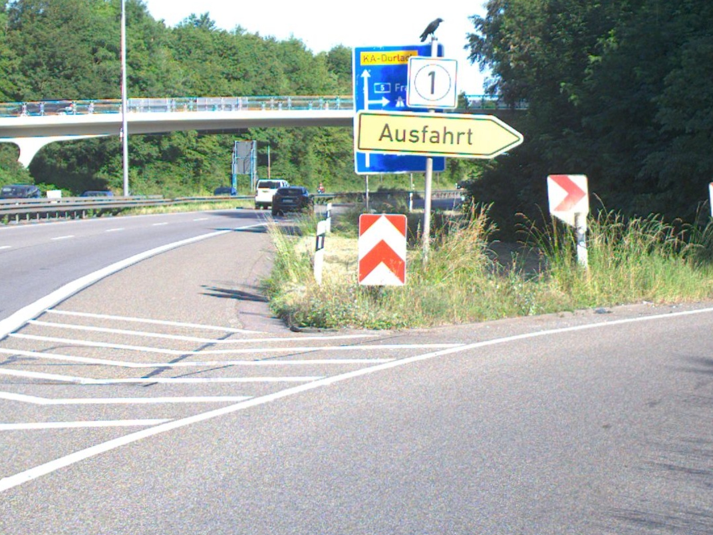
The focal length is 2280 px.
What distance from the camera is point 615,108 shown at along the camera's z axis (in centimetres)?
5970

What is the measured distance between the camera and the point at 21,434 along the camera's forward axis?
13.9m

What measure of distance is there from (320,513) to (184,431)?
11.0 ft

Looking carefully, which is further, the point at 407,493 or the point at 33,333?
the point at 33,333

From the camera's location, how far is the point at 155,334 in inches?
912

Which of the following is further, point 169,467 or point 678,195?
point 678,195

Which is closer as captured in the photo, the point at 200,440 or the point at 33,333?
the point at 200,440

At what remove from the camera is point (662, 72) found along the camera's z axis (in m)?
54.0

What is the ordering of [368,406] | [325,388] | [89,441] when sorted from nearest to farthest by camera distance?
[89,441] < [368,406] < [325,388]

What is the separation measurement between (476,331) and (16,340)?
16.7ft

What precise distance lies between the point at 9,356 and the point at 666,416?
242 inches

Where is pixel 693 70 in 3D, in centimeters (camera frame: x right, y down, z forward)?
(738, -429, 5006)

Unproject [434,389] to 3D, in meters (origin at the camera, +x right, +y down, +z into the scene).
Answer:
(0.61, 0.95, 17.81)

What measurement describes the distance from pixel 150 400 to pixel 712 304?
14.8 metres

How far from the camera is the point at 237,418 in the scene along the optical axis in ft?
50.1

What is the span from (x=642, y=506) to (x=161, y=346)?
9.82m

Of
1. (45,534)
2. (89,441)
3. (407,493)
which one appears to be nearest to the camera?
(45,534)

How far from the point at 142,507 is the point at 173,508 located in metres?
0.15

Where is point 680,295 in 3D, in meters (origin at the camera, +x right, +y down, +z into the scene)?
(4.16, 0.36, 29.39)

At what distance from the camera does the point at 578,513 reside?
11513mm

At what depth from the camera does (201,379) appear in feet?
58.4

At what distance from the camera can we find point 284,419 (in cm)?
1532

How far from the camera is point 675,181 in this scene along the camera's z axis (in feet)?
181
